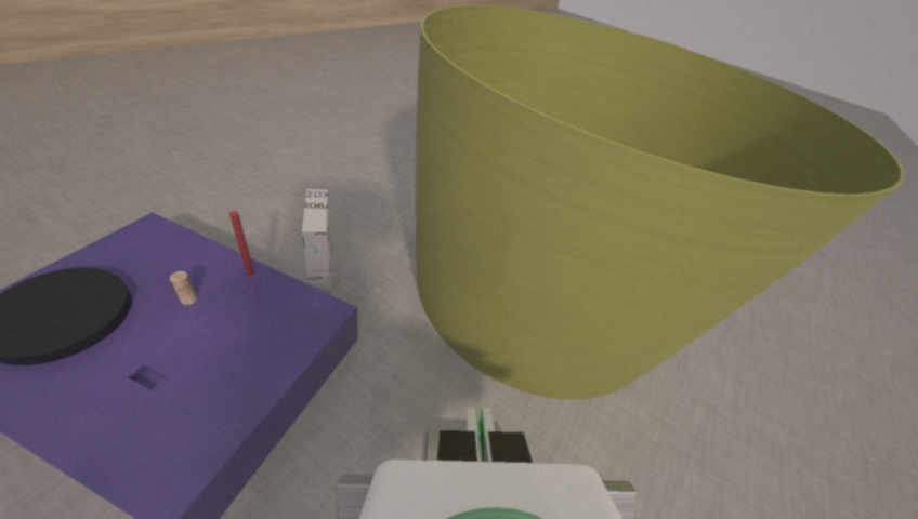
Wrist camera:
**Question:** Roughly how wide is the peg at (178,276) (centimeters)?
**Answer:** 0.7 centimeters

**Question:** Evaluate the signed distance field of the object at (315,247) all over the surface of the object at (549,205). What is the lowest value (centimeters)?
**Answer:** 5.2 centimeters

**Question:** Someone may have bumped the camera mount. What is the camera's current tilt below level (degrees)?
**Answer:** 42 degrees

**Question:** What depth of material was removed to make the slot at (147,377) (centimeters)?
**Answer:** 0.5 centimeters

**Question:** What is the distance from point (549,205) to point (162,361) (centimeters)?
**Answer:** 18.9 centimeters

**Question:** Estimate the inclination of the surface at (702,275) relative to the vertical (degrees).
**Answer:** 4 degrees

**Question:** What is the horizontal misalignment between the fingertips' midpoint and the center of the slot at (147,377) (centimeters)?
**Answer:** 15.0 centimeters

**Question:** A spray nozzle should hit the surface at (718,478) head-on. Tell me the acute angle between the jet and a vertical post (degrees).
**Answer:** 0 degrees

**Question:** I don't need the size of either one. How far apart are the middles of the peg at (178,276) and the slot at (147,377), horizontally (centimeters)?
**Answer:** 4.6 centimeters

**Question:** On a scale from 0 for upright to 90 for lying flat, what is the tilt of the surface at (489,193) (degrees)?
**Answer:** 4 degrees

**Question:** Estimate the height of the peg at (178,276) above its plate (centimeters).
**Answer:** 1.8 centimeters

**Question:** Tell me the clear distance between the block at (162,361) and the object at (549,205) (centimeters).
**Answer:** 4.6 centimeters

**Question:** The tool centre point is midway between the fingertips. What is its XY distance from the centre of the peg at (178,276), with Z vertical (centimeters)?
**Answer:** 16.6 centimeters

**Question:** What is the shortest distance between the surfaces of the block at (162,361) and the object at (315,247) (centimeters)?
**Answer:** 0.4 centimeters

